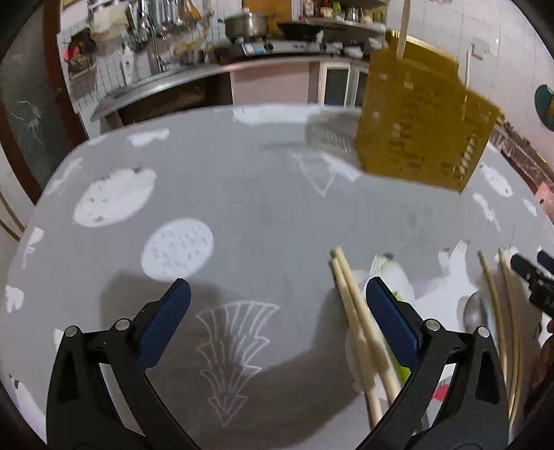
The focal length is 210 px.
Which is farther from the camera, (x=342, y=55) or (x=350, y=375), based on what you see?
(x=342, y=55)

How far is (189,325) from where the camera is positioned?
115 millimetres

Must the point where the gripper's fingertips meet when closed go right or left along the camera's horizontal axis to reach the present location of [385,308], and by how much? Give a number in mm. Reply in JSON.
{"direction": "right", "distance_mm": 51}

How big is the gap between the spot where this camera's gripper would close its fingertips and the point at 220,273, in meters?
0.039

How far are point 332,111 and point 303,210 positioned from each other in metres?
0.218

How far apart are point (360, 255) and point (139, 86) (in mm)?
1119

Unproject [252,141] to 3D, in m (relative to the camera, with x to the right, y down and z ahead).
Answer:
(-0.029, -0.095, 0.245)

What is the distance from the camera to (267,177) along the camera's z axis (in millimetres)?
203

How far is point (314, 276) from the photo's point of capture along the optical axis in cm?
14.0

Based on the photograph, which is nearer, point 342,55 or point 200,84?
point 200,84

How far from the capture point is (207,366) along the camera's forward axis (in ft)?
0.324

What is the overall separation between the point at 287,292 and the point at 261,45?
1139 millimetres

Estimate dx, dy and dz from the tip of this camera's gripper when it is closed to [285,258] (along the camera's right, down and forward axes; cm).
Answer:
(0.6, -0.8, 1.8)

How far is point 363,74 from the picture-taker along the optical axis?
3.661 feet

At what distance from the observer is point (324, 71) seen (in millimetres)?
1047

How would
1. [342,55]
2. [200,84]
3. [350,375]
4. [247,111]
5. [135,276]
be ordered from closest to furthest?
[350,375] < [135,276] < [247,111] < [200,84] < [342,55]

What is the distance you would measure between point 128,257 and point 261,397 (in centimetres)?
14.3

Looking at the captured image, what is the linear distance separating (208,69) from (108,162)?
0.726m

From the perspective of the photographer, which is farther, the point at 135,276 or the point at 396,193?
the point at 396,193

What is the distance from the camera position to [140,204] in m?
0.181

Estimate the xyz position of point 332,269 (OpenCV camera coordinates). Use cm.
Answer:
(3.8, 3.4, 14.3)

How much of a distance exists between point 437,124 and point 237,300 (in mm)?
236

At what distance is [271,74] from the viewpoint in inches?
36.40

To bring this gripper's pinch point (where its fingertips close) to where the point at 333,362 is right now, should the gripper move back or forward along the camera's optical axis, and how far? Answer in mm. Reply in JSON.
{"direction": "back", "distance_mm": 29}

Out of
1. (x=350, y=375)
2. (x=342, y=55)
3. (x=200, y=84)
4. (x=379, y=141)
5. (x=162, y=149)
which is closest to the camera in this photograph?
(x=350, y=375)

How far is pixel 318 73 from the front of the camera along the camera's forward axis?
1047 millimetres

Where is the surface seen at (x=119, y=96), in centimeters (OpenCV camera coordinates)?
(-69.6, -55.0, 63.2)
